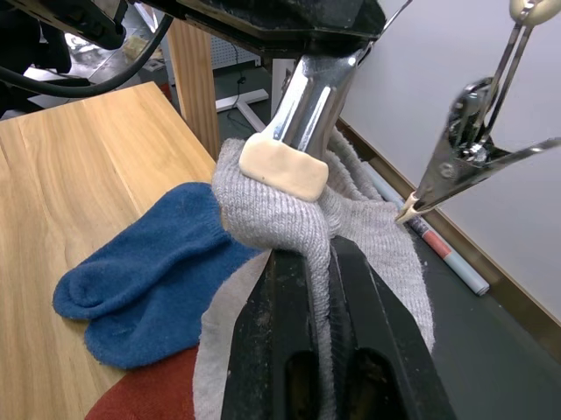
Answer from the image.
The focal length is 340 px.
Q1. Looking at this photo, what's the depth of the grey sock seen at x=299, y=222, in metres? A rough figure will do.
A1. 0.08 m

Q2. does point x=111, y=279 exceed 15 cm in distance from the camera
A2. Yes

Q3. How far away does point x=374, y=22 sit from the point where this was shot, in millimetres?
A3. 99 mm

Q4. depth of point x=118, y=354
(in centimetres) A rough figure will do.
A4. 23 cm

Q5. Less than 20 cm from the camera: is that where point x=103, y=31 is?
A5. Yes

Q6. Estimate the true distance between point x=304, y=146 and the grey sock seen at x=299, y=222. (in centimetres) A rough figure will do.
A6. 2 cm

